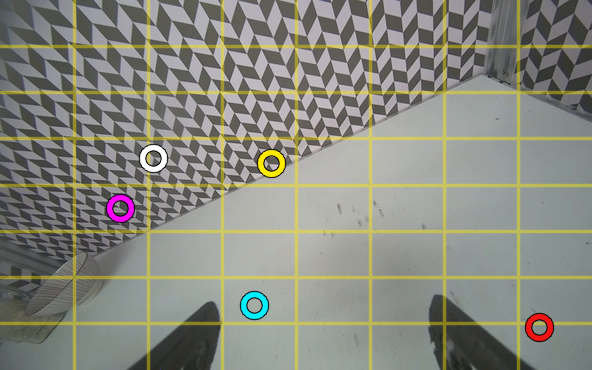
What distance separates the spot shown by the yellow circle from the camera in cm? 47.7 cm
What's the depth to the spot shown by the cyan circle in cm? 26.3 cm
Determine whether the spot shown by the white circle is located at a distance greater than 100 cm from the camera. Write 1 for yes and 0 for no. 0
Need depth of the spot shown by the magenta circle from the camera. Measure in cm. 47.7 cm
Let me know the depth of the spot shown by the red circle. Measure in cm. 15.8 cm
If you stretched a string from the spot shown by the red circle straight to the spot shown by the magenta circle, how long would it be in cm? 71.1 cm
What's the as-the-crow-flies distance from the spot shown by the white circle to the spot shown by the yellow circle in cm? 23.8 cm
